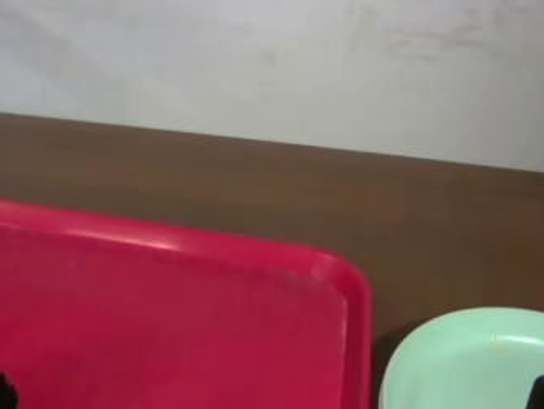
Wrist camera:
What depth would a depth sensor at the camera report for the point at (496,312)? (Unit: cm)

34.8 centimeters.

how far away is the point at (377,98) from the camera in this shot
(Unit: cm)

About 59.1 centimeters.

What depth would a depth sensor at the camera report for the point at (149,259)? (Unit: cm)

41.4 centimeters from the camera.

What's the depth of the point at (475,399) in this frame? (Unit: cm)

Close to 31.2 centimeters.

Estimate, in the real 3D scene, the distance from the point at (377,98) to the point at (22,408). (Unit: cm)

Close to 45.5 centimeters.

